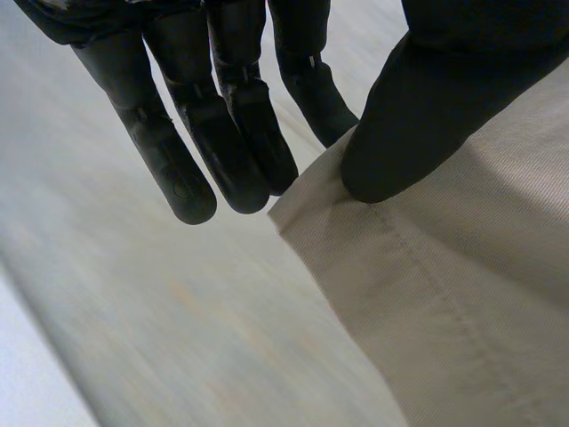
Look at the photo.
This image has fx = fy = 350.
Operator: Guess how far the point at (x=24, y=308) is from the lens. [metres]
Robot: 0.573
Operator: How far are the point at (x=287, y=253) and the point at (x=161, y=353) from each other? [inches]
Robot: 10.1
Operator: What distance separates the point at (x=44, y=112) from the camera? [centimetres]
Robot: 70.0
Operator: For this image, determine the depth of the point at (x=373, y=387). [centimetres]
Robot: 49.9
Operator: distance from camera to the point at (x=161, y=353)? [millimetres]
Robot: 555
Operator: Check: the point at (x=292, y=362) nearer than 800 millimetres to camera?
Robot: Yep.
